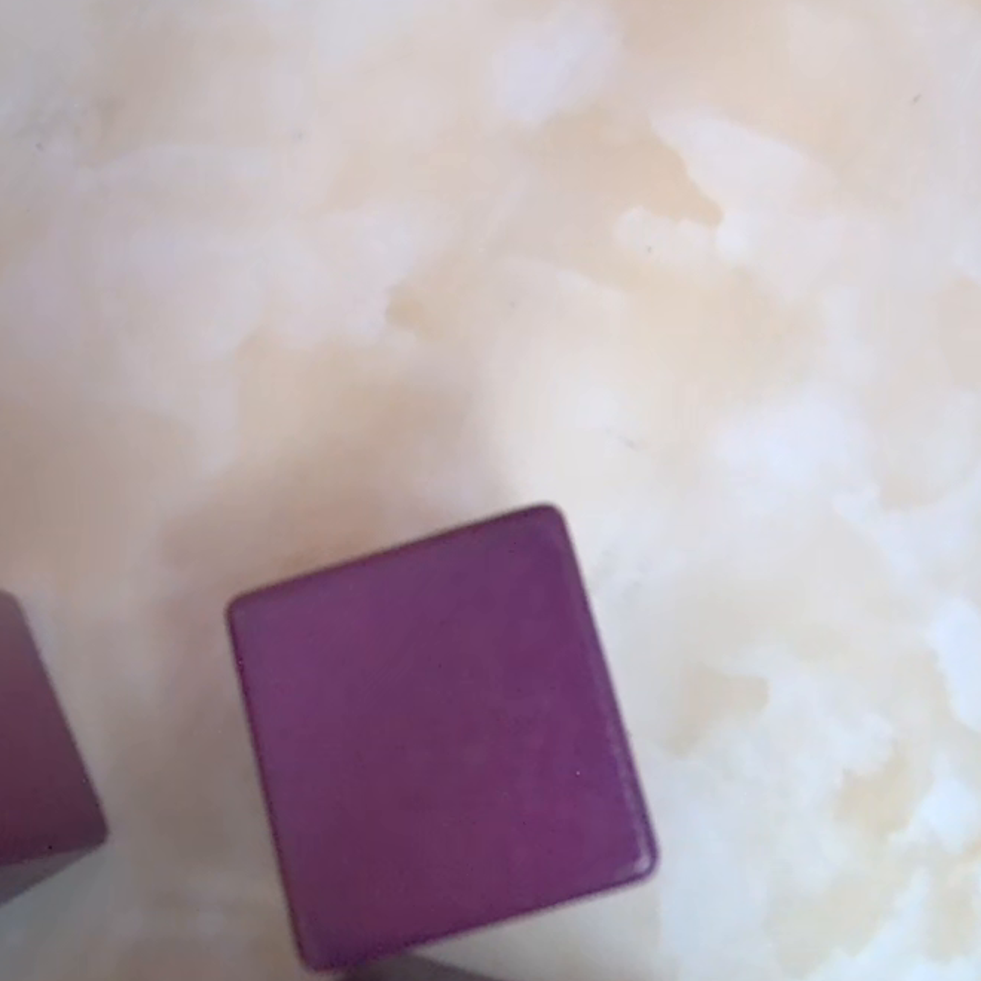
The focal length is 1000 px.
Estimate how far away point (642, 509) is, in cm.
11.0
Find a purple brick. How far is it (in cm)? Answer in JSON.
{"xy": [455, 804], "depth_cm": 7.9}
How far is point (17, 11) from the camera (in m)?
0.129
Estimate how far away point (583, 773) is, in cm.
7.9
